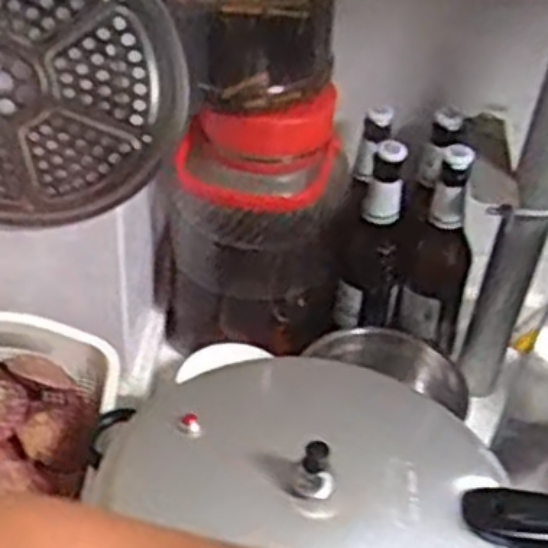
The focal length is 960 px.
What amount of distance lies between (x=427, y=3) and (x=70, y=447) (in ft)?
2.06

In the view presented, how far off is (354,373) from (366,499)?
0.12 m

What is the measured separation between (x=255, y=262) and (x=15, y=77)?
1.023ft

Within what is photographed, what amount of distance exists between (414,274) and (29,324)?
38.4 cm

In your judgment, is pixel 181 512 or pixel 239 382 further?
pixel 239 382

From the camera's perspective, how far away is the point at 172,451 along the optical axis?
68.8cm

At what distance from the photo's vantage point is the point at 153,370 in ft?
3.36

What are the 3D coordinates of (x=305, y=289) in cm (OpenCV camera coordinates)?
(3.2, 1.7, 99.9)

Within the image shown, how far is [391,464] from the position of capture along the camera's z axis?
2.231 ft

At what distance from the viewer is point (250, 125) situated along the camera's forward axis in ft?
2.84

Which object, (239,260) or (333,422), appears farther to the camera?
(239,260)

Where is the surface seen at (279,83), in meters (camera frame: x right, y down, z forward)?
(0.003, -0.164, 0.853)

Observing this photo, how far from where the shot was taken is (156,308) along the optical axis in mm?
1034

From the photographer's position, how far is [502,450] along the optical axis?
769mm

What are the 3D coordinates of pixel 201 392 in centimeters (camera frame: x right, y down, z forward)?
(-5.6, 9.3, 74.1)

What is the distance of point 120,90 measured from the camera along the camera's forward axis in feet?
2.43

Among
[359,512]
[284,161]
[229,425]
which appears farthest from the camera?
[284,161]

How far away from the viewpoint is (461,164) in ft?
2.98

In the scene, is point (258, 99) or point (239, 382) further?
point (258, 99)

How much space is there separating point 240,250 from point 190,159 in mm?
101

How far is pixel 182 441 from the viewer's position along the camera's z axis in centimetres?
69.1

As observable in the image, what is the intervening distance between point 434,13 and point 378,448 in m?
0.59

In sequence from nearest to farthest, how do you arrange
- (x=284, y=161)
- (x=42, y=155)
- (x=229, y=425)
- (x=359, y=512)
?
(x=359, y=512) → (x=229, y=425) → (x=42, y=155) → (x=284, y=161)
